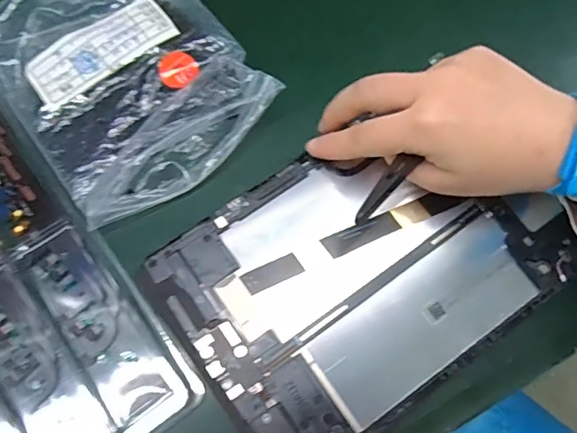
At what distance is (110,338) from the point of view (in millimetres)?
276

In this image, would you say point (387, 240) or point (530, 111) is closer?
point (530, 111)

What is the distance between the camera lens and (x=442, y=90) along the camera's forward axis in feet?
0.770

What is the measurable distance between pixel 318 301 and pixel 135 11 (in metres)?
0.230

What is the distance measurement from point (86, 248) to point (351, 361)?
0.562ft

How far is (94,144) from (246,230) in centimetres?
11.8

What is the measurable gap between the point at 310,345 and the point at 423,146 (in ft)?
0.389

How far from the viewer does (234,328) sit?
256 mm

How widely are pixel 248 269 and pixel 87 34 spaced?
0.631ft

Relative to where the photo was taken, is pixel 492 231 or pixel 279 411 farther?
pixel 492 231

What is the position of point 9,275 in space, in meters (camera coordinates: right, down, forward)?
(-0.165, 0.035, 0.284)

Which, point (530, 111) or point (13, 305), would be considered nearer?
point (530, 111)

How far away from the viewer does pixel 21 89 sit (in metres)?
0.324

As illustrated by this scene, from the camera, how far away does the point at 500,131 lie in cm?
22.5

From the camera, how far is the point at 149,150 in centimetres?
27.9

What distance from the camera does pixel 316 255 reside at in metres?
0.270

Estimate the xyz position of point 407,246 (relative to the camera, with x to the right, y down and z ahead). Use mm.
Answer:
(66, 17, 268)

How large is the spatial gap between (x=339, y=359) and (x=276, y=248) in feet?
0.232

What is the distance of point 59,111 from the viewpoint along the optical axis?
12.40 inches

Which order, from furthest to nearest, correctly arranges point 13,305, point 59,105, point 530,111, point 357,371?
point 59,105
point 13,305
point 357,371
point 530,111

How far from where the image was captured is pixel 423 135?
23.5 centimetres

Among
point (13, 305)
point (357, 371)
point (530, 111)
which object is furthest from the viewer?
point (13, 305)

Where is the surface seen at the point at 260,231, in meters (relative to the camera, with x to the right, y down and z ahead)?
(-0.016, 0.009, 0.276)
